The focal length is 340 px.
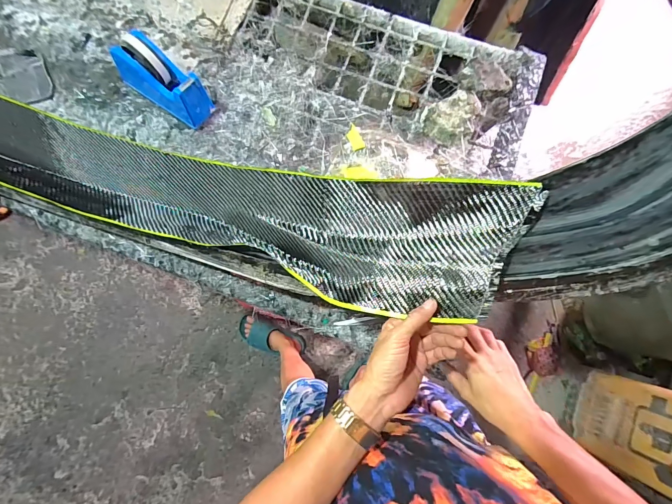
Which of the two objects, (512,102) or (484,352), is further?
(512,102)

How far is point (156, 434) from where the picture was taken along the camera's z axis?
1.29 metres

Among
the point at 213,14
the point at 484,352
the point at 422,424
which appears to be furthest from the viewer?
the point at 213,14

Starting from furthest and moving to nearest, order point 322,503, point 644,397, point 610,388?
point 610,388, point 644,397, point 322,503

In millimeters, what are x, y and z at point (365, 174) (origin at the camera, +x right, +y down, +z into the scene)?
(43, -112, 493)

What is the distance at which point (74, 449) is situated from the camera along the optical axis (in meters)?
1.29

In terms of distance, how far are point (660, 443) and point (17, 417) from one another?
2.21m

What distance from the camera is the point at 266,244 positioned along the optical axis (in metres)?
0.52

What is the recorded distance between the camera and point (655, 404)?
3.508 feet

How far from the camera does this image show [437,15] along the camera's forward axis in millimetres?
1184

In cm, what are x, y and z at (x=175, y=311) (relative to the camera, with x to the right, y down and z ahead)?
(-63.2, 23.6, 133.9)

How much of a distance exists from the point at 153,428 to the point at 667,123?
1622mm

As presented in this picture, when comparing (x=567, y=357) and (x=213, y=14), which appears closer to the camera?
(x=213, y=14)

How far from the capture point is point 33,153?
57.5cm

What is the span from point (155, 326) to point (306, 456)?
1.21 meters

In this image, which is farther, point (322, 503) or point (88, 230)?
point (88, 230)

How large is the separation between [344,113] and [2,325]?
1.54 m

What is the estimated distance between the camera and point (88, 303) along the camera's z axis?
133.0cm

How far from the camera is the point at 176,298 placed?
1348mm

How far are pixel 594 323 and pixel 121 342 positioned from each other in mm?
1878

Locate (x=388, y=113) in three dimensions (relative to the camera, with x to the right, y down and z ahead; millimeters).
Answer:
(99, -259, 636)

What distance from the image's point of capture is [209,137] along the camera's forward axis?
62.3 cm

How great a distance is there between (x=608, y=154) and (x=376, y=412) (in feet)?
1.21
